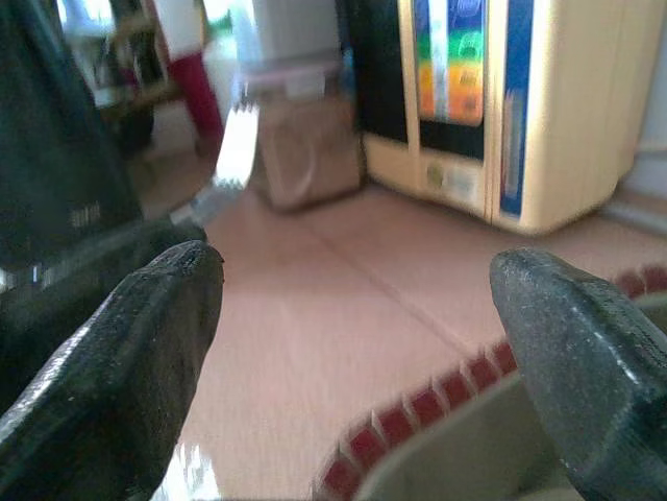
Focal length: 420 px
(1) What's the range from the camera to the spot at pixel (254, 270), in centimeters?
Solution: 37.0
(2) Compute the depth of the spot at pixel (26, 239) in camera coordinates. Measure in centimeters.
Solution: 37.0
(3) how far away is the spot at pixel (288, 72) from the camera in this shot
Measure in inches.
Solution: 15.9
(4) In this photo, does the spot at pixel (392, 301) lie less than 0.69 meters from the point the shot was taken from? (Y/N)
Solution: Y
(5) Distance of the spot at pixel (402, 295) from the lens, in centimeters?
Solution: 30.5
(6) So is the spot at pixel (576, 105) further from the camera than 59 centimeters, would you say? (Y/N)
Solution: N
